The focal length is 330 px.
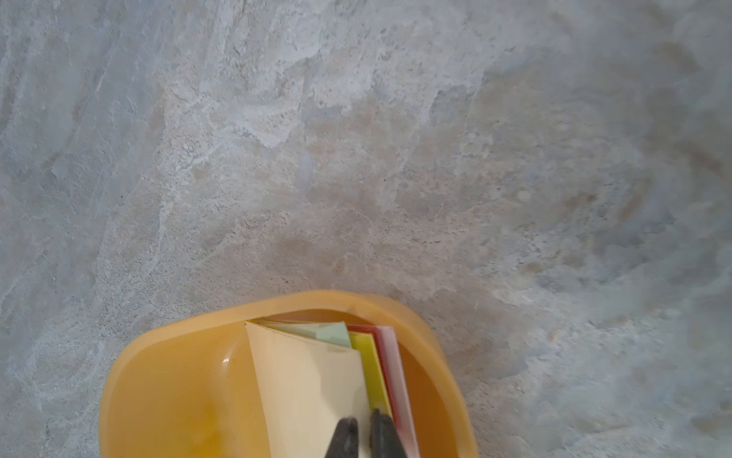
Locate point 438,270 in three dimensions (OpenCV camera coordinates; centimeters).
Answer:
(3.7, 2.1, 17.0)

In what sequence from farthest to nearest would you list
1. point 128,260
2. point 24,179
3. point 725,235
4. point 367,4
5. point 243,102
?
point 24,179
point 128,260
point 243,102
point 367,4
point 725,235

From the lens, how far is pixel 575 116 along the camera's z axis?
0.15 meters

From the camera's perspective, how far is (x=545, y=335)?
0.15 m

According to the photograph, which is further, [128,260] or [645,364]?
[128,260]

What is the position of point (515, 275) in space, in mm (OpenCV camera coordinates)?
(72, 21, 159)

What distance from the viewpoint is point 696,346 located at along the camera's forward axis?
13.9 centimetres

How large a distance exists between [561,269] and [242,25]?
0.22m

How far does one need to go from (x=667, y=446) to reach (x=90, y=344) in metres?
0.36

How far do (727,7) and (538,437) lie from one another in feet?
0.62

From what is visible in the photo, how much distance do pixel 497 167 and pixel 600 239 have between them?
0.178 ft

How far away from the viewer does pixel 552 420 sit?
0.506ft

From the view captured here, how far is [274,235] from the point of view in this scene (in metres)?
0.20

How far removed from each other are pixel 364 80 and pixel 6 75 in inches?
12.28

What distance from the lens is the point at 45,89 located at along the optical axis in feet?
0.84

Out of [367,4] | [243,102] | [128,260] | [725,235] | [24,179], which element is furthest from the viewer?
[24,179]

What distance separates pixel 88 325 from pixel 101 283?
35 mm

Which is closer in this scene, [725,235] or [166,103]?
[725,235]

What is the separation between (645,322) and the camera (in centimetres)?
14.4

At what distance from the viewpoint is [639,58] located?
145 mm

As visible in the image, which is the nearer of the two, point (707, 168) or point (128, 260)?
point (707, 168)

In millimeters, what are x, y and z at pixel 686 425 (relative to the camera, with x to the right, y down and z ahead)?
(138, 79, 140)

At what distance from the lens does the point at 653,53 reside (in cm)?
14.4
